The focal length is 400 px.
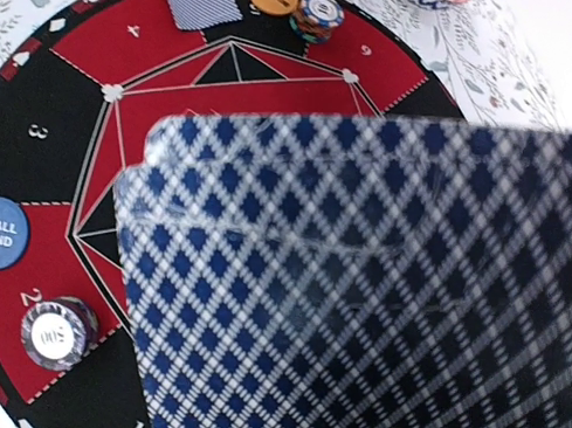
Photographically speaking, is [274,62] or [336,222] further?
[274,62]

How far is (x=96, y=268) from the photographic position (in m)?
0.241

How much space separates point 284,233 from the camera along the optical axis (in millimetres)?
40

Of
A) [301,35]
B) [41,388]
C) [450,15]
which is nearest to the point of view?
[41,388]

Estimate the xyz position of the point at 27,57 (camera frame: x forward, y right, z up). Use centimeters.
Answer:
(25.4, -20.6, 12.1)

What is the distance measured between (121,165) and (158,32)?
122mm

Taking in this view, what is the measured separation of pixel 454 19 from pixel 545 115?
0.186 m

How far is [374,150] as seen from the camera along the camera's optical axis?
36 mm

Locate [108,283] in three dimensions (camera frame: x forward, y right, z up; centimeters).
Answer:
(24.1, -11.6, -4.6)

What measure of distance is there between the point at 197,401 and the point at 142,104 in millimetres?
273

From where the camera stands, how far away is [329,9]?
1.060ft

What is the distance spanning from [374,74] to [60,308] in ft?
1.074

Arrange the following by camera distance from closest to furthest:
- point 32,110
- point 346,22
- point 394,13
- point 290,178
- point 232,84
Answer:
1. point 290,178
2. point 32,110
3. point 232,84
4. point 346,22
5. point 394,13

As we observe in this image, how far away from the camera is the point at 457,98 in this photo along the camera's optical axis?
398 mm

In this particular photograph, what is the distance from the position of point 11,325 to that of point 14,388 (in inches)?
1.64

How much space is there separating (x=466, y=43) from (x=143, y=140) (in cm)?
40.0

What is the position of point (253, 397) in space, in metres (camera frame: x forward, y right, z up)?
(0.045, -0.004, -0.022)

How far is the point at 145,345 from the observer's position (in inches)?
1.79

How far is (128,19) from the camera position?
0.953 ft

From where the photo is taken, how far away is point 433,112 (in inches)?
14.72

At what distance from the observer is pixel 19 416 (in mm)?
197

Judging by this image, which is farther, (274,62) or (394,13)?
(394,13)

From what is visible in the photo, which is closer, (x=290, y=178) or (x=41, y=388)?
(x=290, y=178)
